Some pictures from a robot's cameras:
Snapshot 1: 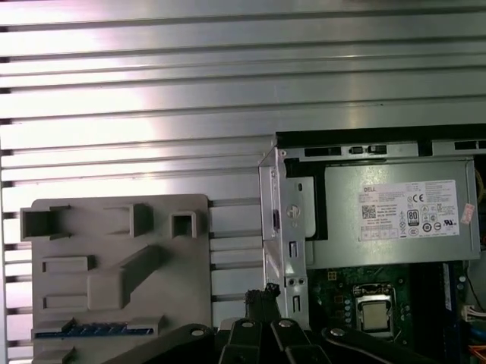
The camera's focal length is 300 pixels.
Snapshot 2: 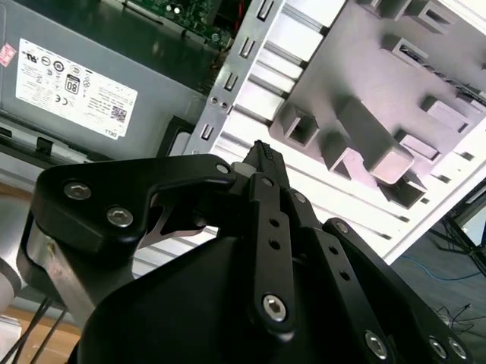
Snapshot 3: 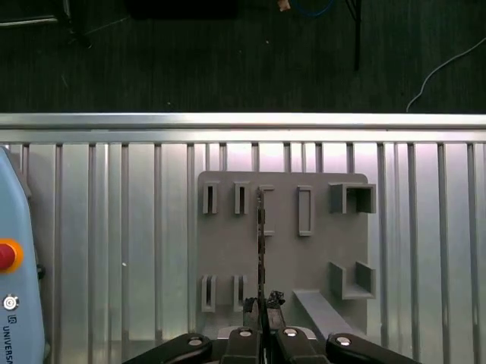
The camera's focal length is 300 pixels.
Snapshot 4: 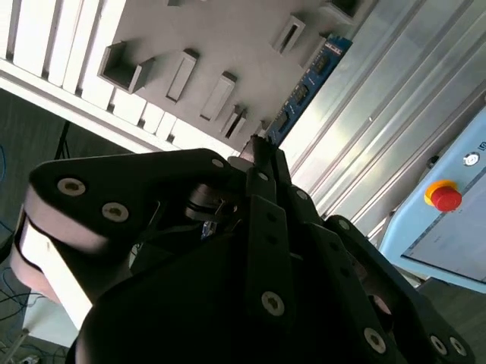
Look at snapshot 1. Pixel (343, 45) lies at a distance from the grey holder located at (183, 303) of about 388 mm.
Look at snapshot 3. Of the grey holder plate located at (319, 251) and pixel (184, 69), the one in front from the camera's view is the grey holder plate located at (319, 251).
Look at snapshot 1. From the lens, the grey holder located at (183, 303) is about 369 mm away.
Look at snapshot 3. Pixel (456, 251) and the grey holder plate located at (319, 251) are 178 mm apart.
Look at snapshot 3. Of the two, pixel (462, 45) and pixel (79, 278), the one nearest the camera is pixel (79, 278).
